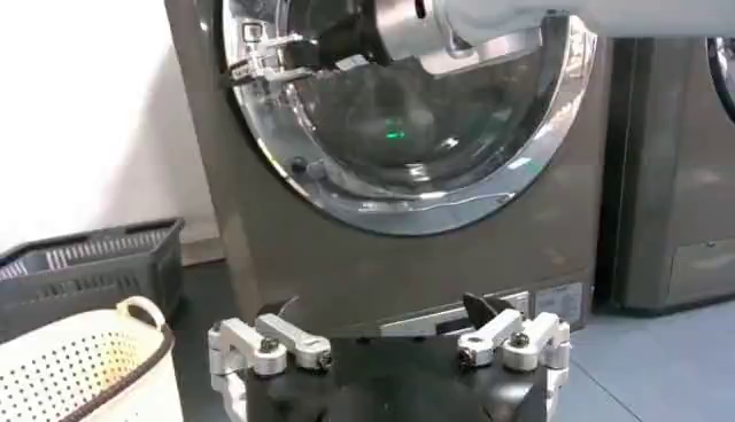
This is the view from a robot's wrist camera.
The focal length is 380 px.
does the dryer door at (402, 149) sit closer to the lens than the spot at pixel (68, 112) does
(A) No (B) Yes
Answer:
B
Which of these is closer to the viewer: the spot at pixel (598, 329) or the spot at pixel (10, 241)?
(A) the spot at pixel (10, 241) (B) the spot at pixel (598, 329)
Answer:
B
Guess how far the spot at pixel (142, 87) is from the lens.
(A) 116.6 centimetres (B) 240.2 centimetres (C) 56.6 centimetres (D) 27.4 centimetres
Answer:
A
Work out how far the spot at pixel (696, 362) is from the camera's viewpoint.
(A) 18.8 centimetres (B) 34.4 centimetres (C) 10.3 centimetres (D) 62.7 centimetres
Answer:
D
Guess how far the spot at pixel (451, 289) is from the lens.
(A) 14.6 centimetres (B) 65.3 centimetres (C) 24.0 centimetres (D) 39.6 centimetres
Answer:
B
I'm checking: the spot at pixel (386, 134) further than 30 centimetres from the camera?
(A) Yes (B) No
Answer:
A
